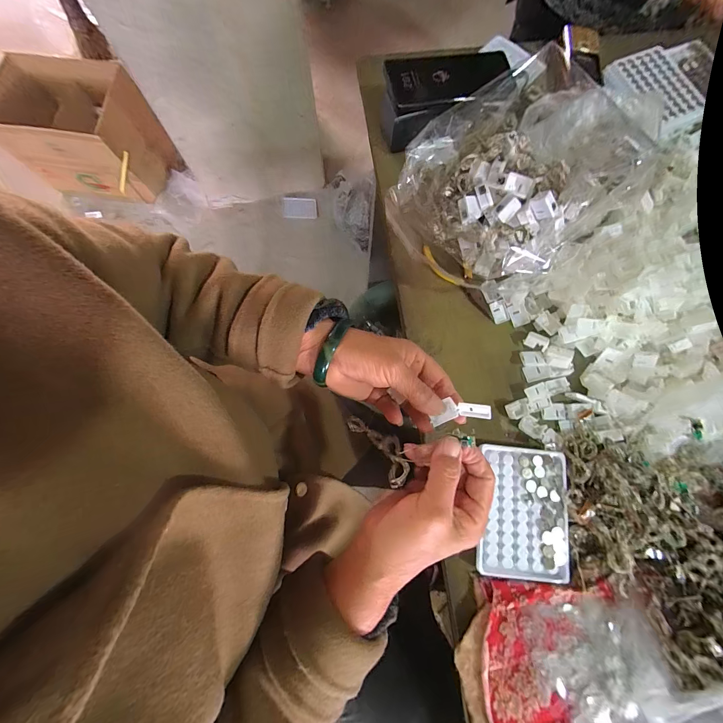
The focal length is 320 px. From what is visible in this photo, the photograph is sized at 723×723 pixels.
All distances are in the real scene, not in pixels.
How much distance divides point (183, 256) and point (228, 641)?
314mm

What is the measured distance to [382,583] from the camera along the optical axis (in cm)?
22.7

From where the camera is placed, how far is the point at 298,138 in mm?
995

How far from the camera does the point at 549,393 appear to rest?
376mm

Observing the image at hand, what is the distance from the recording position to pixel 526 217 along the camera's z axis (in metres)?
0.34

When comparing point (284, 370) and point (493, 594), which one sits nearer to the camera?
point (284, 370)

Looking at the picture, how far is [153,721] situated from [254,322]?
0.24m

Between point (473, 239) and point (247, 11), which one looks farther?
point (247, 11)

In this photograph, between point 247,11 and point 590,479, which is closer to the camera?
point 590,479

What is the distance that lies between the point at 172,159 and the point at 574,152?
1.27m

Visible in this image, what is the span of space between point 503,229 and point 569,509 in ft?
1.04

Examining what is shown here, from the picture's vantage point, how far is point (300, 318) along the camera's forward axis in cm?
27.4

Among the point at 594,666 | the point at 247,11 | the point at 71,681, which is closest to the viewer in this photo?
the point at 71,681

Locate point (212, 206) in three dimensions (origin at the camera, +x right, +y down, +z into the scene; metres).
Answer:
(-0.556, -0.582, 1.179)

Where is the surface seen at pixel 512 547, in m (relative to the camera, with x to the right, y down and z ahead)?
(0.160, 0.196, 0.333)

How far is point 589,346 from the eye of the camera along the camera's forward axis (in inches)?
14.40

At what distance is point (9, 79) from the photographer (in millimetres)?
977

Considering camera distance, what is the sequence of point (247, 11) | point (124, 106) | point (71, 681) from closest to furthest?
point (71, 681)
point (247, 11)
point (124, 106)

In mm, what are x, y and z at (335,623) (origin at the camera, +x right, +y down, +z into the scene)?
(-19, 188, 227)

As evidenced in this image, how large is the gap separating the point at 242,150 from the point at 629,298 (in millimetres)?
1109

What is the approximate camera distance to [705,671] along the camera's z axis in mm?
275

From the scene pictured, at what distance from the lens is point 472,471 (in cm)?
25.7

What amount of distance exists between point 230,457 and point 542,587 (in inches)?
13.23
